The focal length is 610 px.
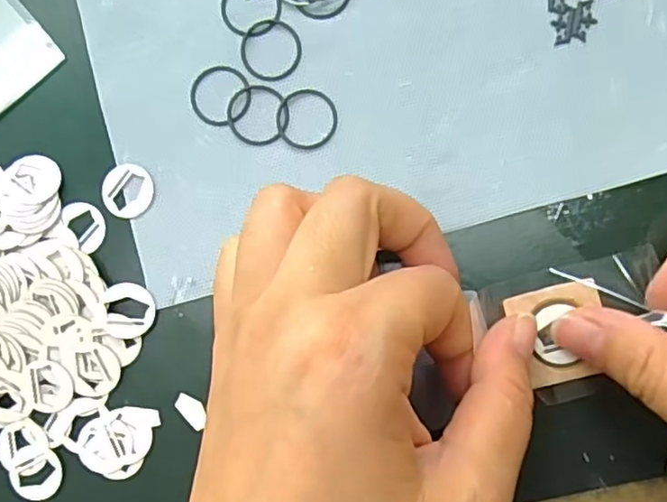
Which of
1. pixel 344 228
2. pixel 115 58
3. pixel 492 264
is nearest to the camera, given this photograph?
pixel 344 228

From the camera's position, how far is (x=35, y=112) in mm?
220

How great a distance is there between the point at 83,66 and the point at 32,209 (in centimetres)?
5.3

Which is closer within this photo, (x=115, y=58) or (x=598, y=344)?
(x=598, y=344)

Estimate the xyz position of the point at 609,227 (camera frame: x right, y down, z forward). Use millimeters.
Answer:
(89, -7, 193)

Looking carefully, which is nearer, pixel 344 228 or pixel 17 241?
pixel 344 228

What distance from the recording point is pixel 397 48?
0.207 metres

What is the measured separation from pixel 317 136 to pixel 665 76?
11.4 centimetres

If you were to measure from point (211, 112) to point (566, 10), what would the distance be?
0.123 metres

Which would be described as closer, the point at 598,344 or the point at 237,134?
the point at 598,344

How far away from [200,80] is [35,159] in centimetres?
6.4

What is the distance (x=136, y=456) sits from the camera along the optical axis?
0.666ft

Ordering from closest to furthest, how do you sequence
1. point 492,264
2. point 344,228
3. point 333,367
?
1. point 333,367
2. point 344,228
3. point 492,264

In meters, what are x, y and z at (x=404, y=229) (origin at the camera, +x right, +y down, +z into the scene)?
(0.021, -0.006, 0.179)

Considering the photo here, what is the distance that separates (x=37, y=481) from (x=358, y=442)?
13.2 centimetres

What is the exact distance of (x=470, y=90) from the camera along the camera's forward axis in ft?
0.667

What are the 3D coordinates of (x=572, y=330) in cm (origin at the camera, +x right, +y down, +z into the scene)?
(7.1, 2.4, 17.7)

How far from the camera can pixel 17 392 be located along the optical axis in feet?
0.676

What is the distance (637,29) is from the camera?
19.8 centimetres

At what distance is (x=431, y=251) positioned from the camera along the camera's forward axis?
18.6 centimetres

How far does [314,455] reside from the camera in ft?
0.436

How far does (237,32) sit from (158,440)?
139 millimetres

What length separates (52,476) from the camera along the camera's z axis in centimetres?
20.4
